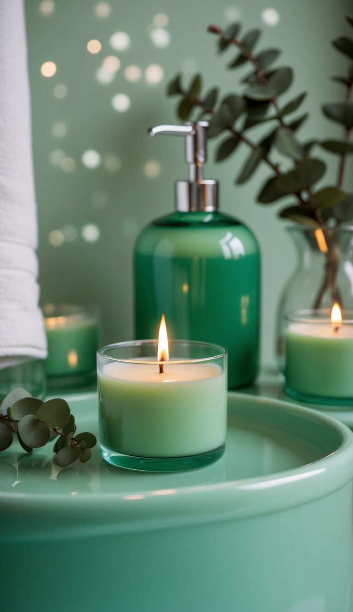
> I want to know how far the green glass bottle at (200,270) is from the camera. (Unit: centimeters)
Roughly 68.6 cm.
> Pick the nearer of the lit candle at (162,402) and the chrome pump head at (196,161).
The lit candle is closer.
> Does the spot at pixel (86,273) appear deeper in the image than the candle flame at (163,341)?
Yes.
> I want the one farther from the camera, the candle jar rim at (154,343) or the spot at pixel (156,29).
Probably the spot at pixel (156,29).
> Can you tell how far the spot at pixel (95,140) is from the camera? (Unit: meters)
Close to 0.801 m.
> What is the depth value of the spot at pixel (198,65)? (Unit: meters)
0.833 m from the camera.
